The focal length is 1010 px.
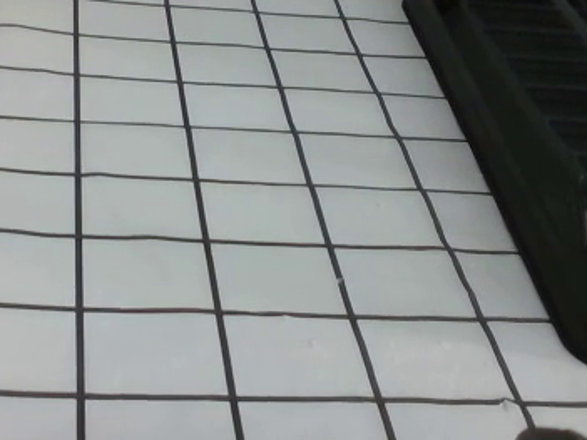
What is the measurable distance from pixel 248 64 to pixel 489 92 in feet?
0.374

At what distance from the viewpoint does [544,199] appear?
0.404 m

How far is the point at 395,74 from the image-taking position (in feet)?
1.698

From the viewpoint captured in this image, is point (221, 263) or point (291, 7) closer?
point (221, 263)

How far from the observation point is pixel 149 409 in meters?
0.306

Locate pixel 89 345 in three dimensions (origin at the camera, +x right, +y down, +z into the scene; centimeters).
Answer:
(-6.5, 4.0, 32.1)

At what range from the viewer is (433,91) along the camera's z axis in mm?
510

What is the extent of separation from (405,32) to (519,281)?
20.6 cm

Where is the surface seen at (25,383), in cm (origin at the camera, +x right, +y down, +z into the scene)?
(-8.1, 5.0, 30.3)

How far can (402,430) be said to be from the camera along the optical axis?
1.054 ft

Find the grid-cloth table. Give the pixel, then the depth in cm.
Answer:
(168, 265), 36.1 cm

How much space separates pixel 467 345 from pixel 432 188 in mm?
97

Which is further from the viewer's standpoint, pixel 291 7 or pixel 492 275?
pixel 291 7

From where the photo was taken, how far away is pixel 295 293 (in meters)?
0.363

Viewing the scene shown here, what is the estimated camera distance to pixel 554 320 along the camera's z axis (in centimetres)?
37.8

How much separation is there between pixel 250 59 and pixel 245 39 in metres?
0.020

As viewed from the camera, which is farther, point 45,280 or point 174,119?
point 174,119

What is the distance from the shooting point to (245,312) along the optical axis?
1.148ft
